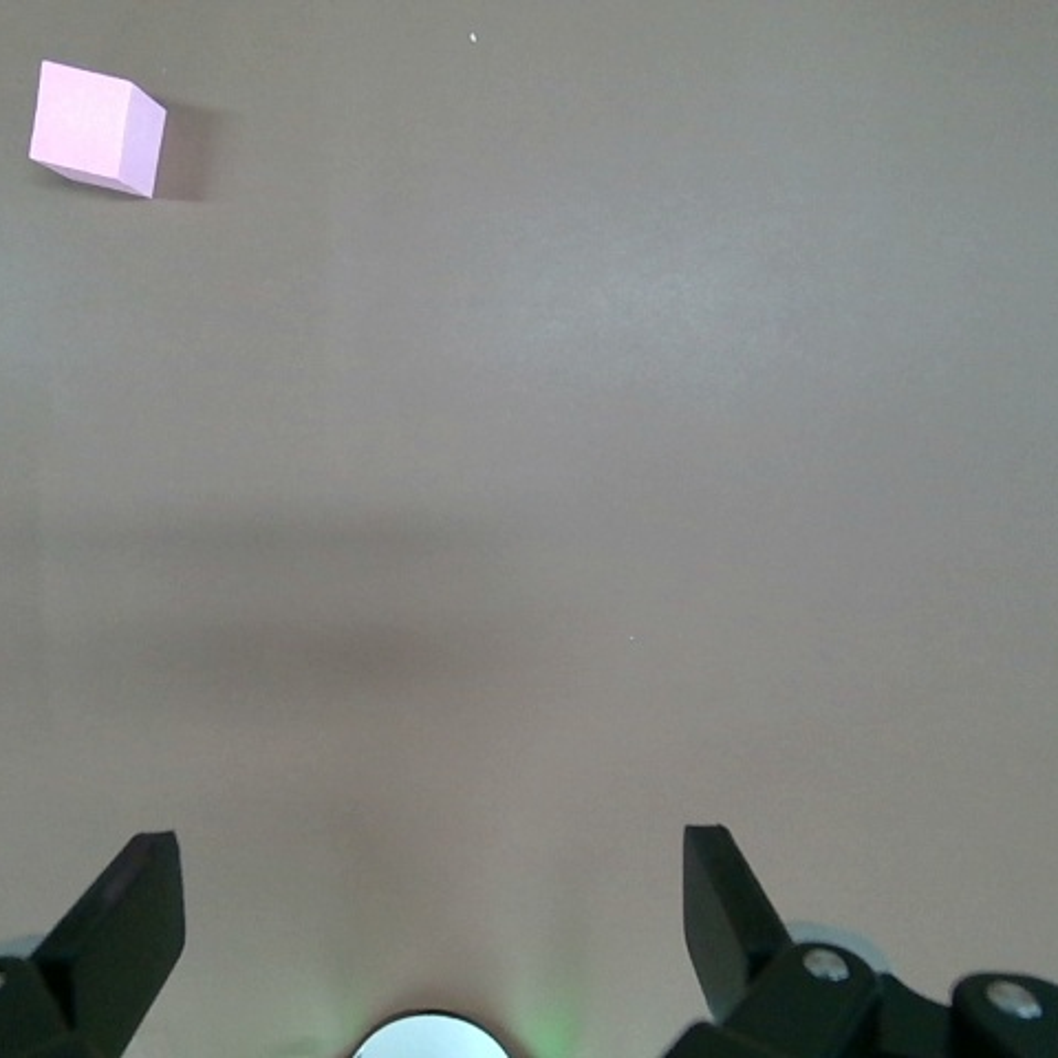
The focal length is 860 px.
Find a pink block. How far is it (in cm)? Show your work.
Location: (100, 126)
Endpoints: (85, 180), (109, 75)
Size in the image = sqrt((109 - 85)^2 + (180 - 75)^2) = 108 px
True size ≈ 6.8 cm
Depth = focal length * true size / size in the image = 860 * 6.8 / 108 = 54.1 cm
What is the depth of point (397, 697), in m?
0.678
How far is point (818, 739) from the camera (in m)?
0.681
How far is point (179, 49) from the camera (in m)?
0.600
